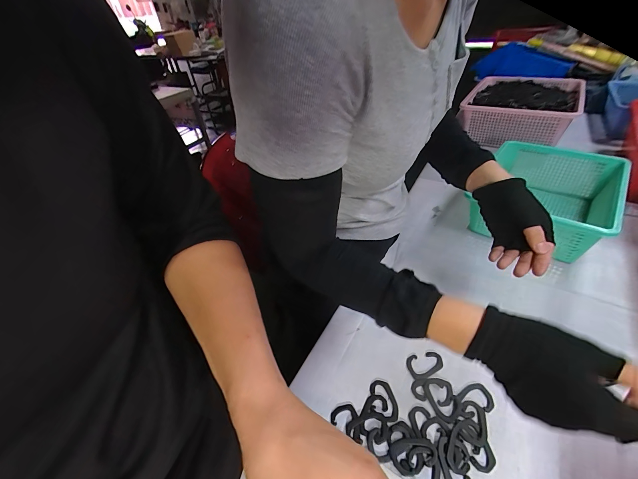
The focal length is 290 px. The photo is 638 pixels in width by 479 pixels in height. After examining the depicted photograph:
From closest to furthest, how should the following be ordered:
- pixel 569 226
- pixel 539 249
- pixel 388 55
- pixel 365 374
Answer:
pixel 388 55
pixel 539 249
pixel 365 374
pixel 569 226

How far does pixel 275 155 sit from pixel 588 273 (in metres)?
0.631

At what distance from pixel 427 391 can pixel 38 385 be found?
40.7cm

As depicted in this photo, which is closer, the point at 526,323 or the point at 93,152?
the point at 93,152

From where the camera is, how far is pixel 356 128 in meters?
0.262

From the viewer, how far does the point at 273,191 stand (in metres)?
0.259

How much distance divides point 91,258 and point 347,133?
0.193 metres

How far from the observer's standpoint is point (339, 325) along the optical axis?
48.5 cm

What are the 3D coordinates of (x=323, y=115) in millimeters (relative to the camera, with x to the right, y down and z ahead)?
(3, -86, 205)

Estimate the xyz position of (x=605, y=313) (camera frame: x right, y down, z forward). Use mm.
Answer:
(464, 120, 476)

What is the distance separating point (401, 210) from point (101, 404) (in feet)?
1.469

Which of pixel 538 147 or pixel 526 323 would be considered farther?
pixel 538 147

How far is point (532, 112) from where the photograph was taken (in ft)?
2.896

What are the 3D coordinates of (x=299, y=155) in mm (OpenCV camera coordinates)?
(-15, -64, 226)

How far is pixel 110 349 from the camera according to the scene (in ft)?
0.643

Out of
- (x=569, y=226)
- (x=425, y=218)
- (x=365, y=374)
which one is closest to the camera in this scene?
(x=365, y=374)

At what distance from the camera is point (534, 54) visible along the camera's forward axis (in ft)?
4.477

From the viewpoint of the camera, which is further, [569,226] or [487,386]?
[569,226]

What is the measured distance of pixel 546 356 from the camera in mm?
232

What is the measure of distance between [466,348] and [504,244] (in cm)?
22.0

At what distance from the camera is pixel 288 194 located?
255 millimetres

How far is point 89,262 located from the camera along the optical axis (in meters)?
0.173

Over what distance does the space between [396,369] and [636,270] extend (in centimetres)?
50.0
